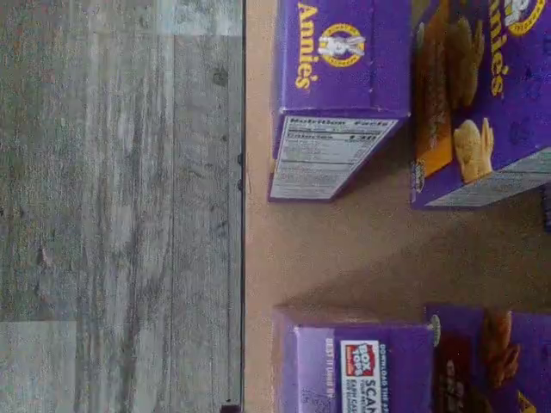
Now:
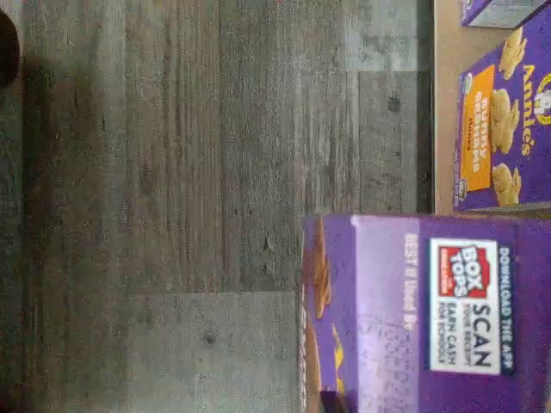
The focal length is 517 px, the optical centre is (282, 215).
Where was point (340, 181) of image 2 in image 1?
[147, 172]
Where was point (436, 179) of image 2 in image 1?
[247, 160]
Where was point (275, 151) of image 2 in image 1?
[59, 133]
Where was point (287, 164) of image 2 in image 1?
[74, 151]
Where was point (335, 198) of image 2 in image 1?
[139, 194]
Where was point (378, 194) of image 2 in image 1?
[197, 189]
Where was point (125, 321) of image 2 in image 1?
out of view
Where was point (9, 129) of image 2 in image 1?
out of view
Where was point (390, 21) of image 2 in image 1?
out of view
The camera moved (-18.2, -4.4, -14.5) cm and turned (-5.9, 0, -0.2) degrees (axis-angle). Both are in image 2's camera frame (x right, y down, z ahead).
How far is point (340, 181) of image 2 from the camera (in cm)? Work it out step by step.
Match in image 1: (147, 172)
Lens distortion: small
With the camera's turn undone = (147, 172) rotated by (5.9, 0, 0.2) degrees = (145, 117)
Shift in x = 145 − 340 = -195 px
Pixels from centre = 145 − 282 = -137 px
Depth = (focal length × move right − pixels from centre × move ahead) / shift = (517 × (-18.2) − (-137) × (-14.5)) / (-195) = (-9409.4 − 1986.5) / (-195) = -11395.9 / (-195) = 58.4 cm
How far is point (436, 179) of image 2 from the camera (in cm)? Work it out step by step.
Match in image 1: (247, 160)
Lens distortion: small
With the camera's turn undone = (247, 160) rotated by (5.9, 0, 0.2) degrees = (247, 105)
Shift in x = 247 − 436 = -189 px
Pixels from centre = 247 − 282 = -35 px
Depth = (focal length × move right − pixels from centre × move ahead) / shift = (517 × (-18.2) − (-35) × (-14.5)) / (-189) = (-9409.4 − 507.5) / (-189) = -9916.9 / (-189) = 52.5 cm
